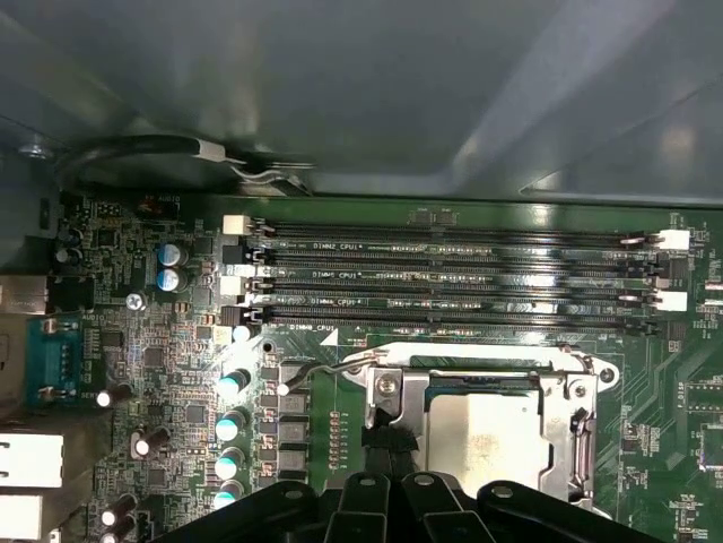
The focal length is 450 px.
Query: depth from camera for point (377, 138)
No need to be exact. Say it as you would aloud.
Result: five inches
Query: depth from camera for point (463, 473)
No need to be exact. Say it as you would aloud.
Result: six inches
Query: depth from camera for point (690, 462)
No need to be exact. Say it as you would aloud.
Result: seven inches
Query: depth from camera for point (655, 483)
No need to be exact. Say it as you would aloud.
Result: seven inches
